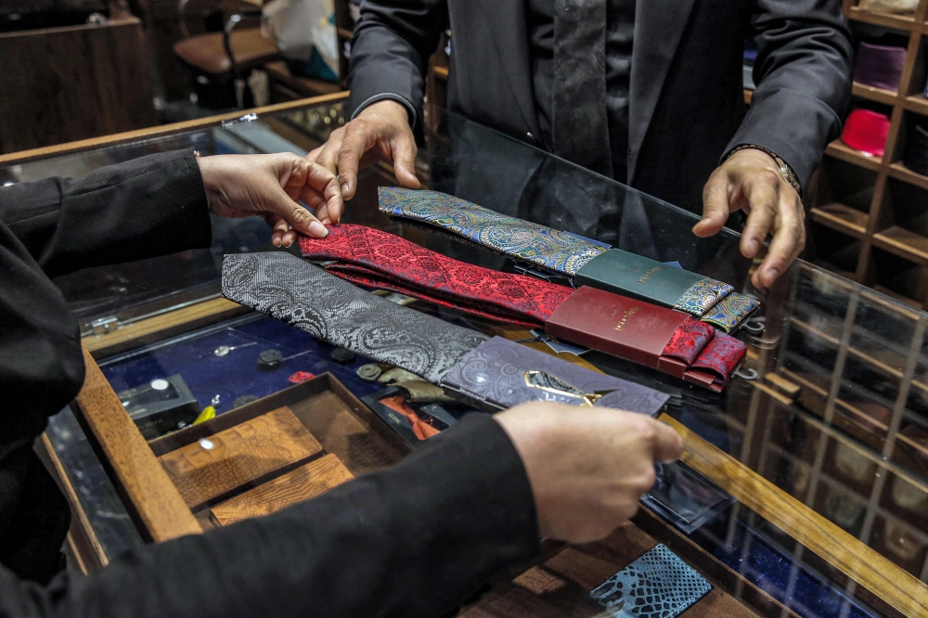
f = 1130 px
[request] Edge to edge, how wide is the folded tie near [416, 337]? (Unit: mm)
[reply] 86 mm
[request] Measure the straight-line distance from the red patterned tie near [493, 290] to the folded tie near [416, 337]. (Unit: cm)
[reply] 9 cm
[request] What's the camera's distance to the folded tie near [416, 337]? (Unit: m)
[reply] 0.81 m
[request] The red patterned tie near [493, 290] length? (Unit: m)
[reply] 0.35 m
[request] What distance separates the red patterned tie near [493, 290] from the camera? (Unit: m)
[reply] 0.86 m
